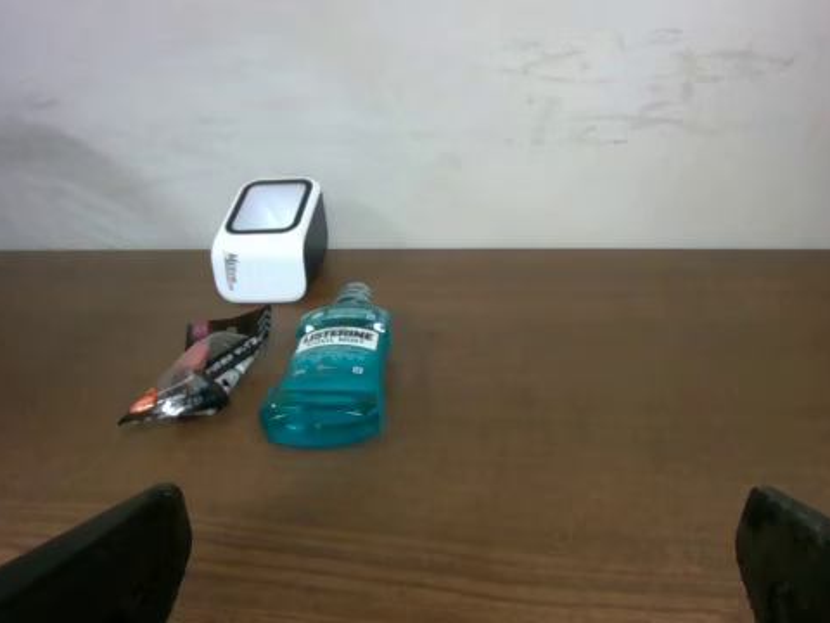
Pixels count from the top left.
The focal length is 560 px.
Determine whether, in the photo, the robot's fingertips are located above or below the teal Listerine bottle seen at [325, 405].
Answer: Below
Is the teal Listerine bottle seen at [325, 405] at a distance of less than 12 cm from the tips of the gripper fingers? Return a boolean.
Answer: False
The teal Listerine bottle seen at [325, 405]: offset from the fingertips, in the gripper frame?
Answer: 8.4 cm left, 13.1 cm down, 22.4 cm forward
